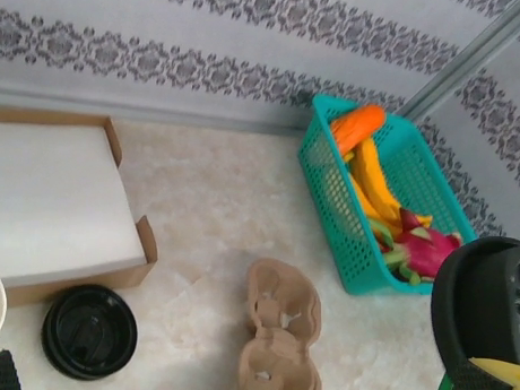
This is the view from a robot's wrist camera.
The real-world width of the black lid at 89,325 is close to 4 inches.
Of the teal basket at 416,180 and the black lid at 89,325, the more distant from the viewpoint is the teal basket.
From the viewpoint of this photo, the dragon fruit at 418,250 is 26 inches away.
